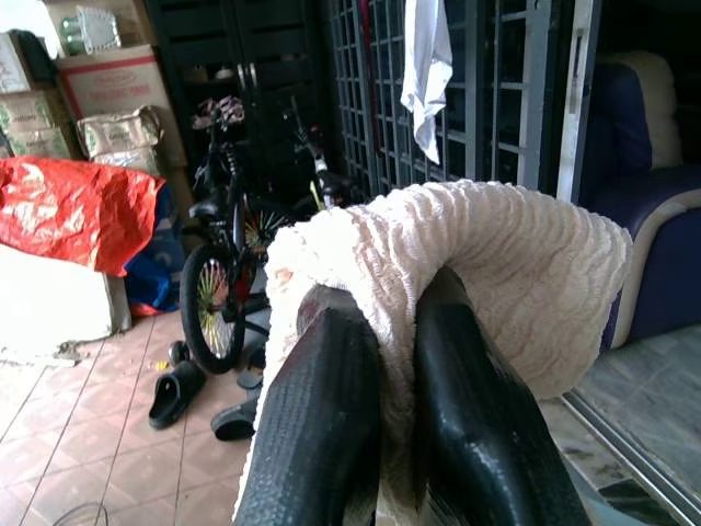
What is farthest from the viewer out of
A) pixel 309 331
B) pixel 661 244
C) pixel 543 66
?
pixel 661 244

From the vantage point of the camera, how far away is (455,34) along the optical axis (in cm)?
108.4

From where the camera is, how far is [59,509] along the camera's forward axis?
3.632 ft

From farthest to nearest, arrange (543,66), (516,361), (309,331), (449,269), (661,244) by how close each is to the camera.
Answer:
1. (661,244)
2. (543,66)
3. (516,361)
4. (449,269)
5. (309,331)

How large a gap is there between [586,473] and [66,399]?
1.54m

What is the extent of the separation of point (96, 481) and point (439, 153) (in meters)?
1.30

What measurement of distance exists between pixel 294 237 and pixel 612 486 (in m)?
1.12

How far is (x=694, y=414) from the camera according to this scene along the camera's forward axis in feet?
3.40

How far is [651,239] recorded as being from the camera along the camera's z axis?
1100 millimetres

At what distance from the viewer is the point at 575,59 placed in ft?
3.08

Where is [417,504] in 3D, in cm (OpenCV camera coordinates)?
(1.0, 3.7, 6.7)

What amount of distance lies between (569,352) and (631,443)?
112.9 centimetres

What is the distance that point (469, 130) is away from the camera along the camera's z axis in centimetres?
108.1

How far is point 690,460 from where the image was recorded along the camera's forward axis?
950 mm

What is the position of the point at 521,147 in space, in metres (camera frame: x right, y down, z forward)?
(0.401, -0.261, 1.021)

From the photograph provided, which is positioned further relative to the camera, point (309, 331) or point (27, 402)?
point (27, 402)

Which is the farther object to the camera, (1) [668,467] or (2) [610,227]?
(1) [668,467]

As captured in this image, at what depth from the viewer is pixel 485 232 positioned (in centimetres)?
9.2

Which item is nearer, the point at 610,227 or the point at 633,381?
the point at 610,227

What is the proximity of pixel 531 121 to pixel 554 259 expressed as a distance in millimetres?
1001

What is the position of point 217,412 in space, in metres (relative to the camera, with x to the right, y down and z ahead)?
(-0.391, 0.452, 1.308)

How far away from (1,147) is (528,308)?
85.99 inches

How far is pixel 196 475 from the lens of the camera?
113.1cm
